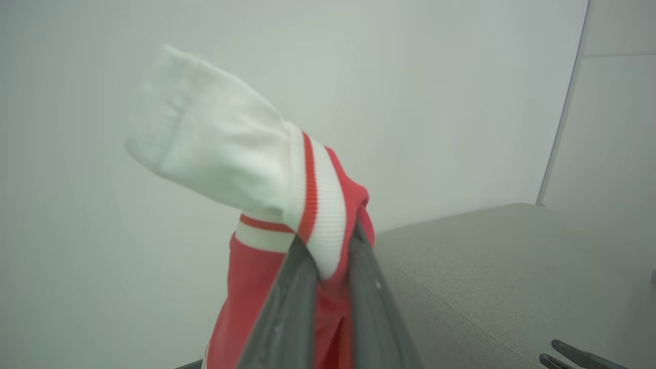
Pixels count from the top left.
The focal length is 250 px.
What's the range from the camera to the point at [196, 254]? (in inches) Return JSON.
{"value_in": 20.5}
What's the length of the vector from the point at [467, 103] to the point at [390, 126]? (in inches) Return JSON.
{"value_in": 13.7}
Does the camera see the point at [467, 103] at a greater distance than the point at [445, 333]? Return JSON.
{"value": true}
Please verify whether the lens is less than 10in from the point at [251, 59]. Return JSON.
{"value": false}
